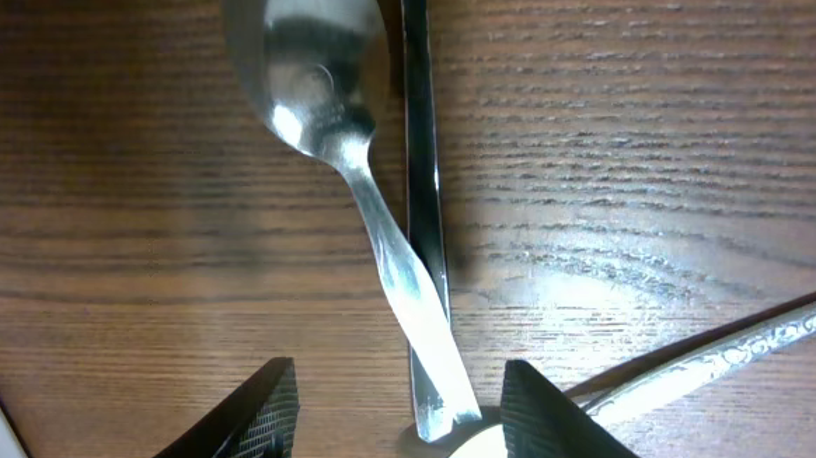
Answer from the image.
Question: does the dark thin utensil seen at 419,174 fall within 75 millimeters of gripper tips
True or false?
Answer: true

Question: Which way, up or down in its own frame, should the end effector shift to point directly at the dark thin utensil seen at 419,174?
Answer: up

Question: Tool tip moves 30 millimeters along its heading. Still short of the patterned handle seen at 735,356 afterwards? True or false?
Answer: false

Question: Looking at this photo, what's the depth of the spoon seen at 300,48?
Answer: approx. 84 millimeters

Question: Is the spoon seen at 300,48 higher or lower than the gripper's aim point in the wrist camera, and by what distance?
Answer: up 64 millimeters

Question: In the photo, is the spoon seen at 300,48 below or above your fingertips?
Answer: above

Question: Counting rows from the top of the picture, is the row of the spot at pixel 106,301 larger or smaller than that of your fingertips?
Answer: smaller

